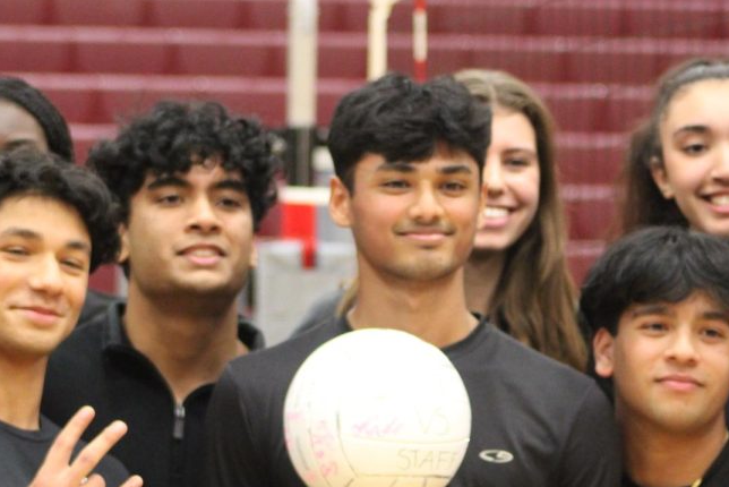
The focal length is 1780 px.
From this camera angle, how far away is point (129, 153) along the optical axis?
429cm

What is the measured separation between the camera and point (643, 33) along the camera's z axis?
12.0 metres

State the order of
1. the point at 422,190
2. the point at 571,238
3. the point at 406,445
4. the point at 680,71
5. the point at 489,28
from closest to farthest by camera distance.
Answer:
the point at 406,445, the point at 422,190, the point at 680,71, the point at 571,238, the point at 489,28

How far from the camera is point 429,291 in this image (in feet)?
12.0

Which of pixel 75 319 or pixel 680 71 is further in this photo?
pixel 680 71

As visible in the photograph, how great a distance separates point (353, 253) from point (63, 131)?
2510 millimetres

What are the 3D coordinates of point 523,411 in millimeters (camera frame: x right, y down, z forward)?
(319, 337, 3578)

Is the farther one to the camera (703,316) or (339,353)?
(703,316)

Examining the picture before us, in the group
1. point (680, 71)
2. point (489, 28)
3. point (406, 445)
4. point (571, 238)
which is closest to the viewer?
point (406, 445)

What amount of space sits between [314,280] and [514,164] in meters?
2.29

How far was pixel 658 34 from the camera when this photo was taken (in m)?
11.9

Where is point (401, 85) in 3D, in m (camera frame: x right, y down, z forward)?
(0.08, -0.34, 3.79)

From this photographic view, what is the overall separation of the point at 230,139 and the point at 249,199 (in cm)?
18

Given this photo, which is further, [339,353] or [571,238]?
[571,238]

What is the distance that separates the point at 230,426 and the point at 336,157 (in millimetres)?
629

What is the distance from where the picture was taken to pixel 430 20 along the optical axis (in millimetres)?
12158

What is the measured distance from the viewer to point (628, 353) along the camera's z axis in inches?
150

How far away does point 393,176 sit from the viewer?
12.1 ft

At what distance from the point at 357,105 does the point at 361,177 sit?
164mm

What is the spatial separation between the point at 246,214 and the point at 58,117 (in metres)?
0.67

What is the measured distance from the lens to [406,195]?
368 centimetres

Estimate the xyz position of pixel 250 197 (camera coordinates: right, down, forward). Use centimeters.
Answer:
(-28, -11, 441)

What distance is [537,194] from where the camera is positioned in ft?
15.7
